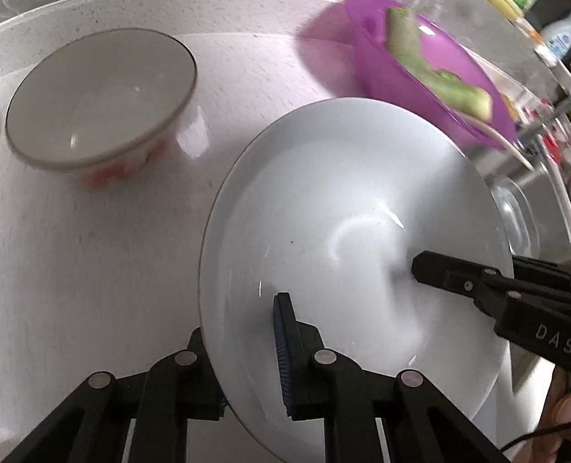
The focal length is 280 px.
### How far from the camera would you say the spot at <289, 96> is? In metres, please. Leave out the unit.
0.226

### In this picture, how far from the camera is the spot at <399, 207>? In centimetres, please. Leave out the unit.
17.3

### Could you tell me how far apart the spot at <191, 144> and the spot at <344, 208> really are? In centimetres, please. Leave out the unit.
11.2

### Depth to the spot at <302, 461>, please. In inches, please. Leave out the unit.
2.7

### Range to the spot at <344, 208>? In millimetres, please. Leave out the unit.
162

